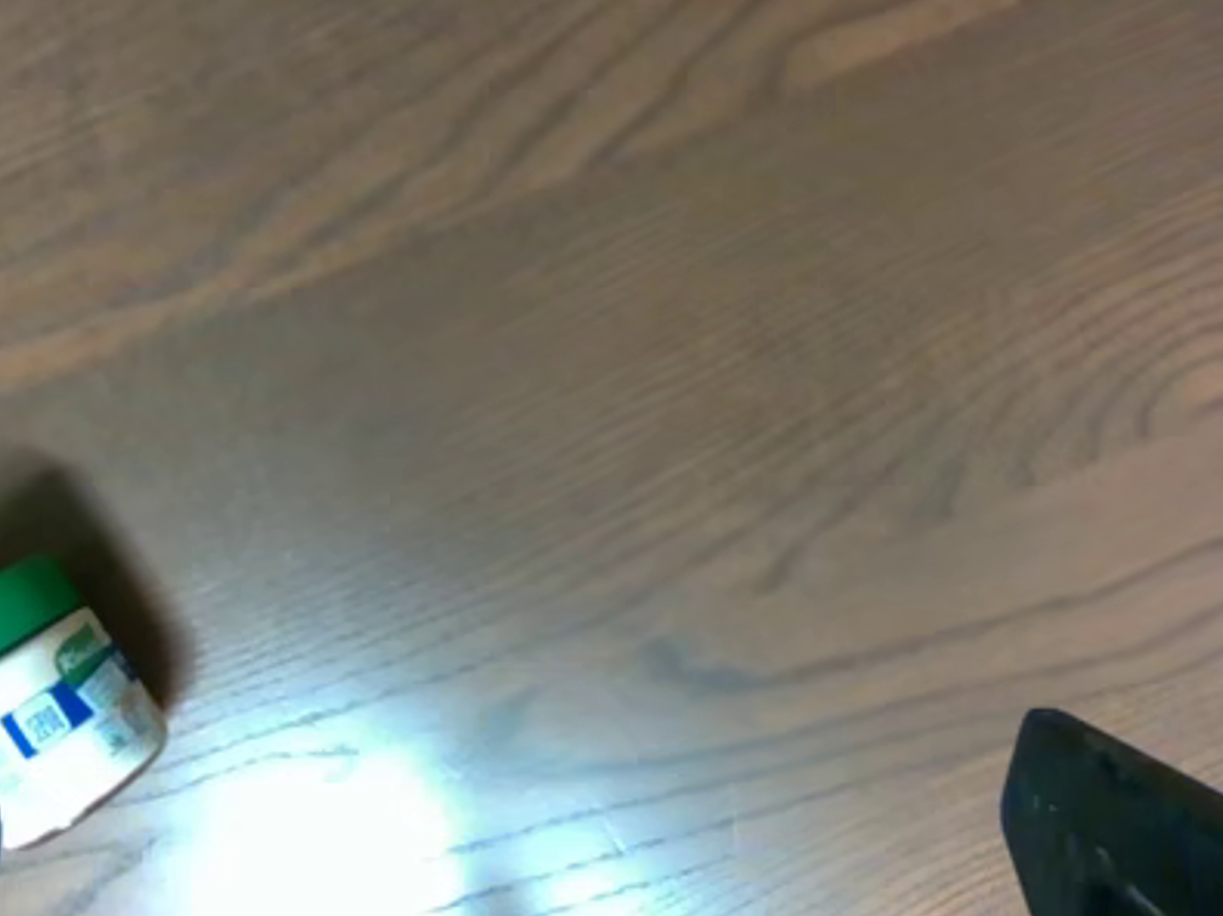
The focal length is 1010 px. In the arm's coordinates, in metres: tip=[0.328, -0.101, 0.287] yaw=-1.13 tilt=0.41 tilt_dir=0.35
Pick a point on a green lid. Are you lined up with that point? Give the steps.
Green lid: pixel (26, 598)
Where the gripper would land: (454, 518)
Gap right in the image ≈ -0.145 m
Gap up in the image ≈ -0.024 m
Image right, in the arm's axes = (cos(yaw), sin(yaw)) = (cos(-1.13), sin(-1.13)) = (0.427, -0.904)
Image up, in the arm's axes = (-sin(yaw), cos(yaw)) = (0.904, 0.427)
Move = gap right × image right + gap up × image up = -0.145 × (0.427, -0.904) + (-0.024) × (0.904, 0.427) = (-0.084, 0.121) m
Goal = tip + move = (0.328, -0.101) + (-0.084, 0.121) = (0.244, 0.020) m
Distance to move = √((-0.084)² + 0.121²) = 0.147 m
Lined up (within 0.02 m)? 0.147 ≥ 0.02, so no
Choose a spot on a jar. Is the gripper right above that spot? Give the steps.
Jar: pixel (10, 669)
Where the gripper would land: (454, 518)
Gap right in the image ≈ -0.143 m
Gap up in the image ≈ -0.044 m
Image right, in the arm's axes = (cos(yaw), sin(yaw)) = (cos(-1.13), sin(-1.13)) = (0.427, -0.904)
Image up, in the arm's axes = (-sin(yaw), cos(yaw)) = (0.904, 0.427)
Move = gap right × image right + gap up × image up = -0.143 × (0.427, -0.904) + (-0.044) × (0.904, 0.427) = (-0.101, 0.110) m
Goal = tip + move = (0.328, -0.101) + (-0.101, 0.110) = (0.227, 0.009) m
Distance to move = √((-0.101)² + 0.110²) = 0.149 m
Lined up (within 0.02 m)? 0.149 ≥ 0.02, so no
